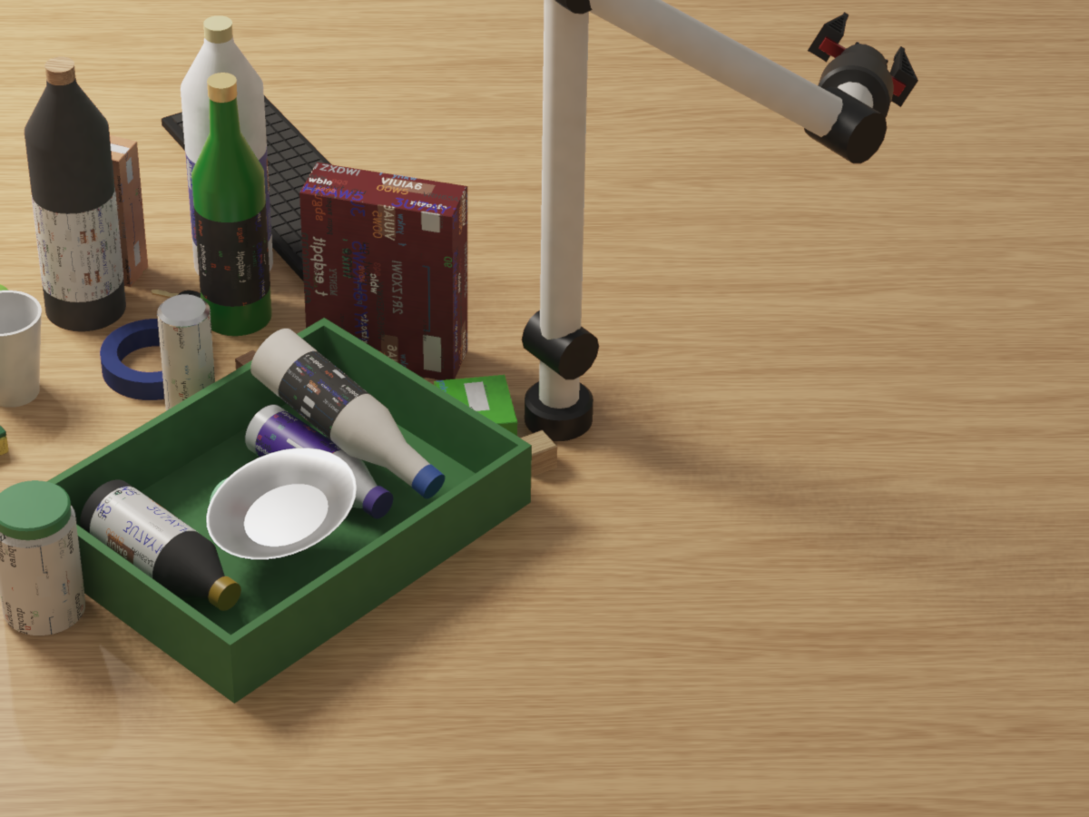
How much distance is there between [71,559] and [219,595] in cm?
14.2

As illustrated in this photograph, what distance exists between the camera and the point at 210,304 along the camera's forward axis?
3036 mm

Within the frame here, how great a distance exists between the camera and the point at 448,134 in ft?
11.048

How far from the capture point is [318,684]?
2.636m

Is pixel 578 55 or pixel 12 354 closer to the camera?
pixel 578 55

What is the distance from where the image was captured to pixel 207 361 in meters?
2.893

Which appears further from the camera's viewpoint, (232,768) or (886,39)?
(886,39)

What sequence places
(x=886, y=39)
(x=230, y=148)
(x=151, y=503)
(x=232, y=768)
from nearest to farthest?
(x=232, y=768) < (x=151, y=503) < (x=230, y=148) < (x=886, y=39)

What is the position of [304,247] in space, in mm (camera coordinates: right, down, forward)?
(-250, -168, 2933)

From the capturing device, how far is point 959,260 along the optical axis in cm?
318.4

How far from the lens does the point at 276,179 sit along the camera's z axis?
3.258 meters

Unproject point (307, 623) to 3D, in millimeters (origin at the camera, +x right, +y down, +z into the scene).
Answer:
(-223, 201, 2645)

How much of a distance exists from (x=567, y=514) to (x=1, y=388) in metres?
0.610

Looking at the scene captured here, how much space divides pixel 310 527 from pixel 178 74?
0.942 metres

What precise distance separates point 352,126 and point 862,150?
2.865 feet

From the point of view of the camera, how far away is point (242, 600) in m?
2.721

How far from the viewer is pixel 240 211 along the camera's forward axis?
2.954 meters
